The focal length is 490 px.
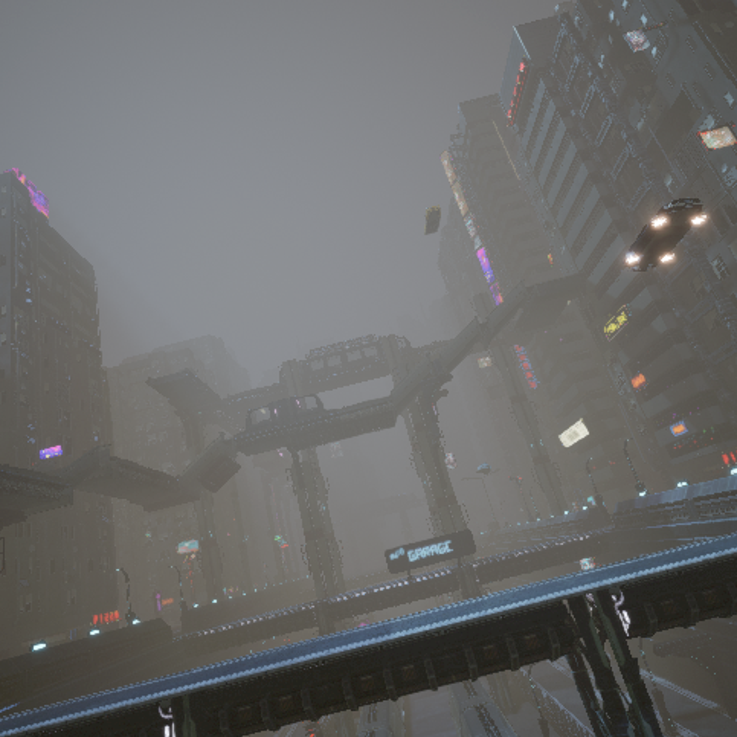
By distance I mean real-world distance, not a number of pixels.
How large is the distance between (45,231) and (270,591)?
200 ft

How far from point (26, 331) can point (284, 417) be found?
27.2 metres

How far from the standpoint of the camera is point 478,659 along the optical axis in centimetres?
1508

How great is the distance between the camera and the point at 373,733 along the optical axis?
27906 mm

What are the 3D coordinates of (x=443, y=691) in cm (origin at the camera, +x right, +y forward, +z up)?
(841, 5392, -3677)

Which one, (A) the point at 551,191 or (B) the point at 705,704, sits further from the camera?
(A) the point at 551,191

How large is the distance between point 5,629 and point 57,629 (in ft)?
20.9

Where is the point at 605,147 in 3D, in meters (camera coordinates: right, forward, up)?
(24.01, 51.77, 22.37)

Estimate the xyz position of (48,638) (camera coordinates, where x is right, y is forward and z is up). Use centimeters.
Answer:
(-2833, 4107, -2393)

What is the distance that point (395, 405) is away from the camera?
54087 millimetres

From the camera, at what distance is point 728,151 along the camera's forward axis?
38.0 meters

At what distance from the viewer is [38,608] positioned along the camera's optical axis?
41.6m

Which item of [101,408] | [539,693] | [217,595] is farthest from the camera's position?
[217,595]

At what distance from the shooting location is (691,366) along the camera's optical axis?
4370 centimetres

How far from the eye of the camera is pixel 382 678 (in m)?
15.0

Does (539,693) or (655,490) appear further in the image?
(655,490)

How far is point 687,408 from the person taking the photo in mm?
44849

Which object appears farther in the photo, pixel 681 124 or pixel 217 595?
pixel 217 595

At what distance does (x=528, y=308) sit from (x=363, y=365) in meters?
25.3

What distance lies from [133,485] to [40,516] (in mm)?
9218

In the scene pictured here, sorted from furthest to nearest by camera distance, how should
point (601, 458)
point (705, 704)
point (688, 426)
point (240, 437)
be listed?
point (601, 458) > point (240, 437) > point (688, 426) > point (705, 704)

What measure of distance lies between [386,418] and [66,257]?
4654 centimetres

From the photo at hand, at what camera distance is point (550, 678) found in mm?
46482
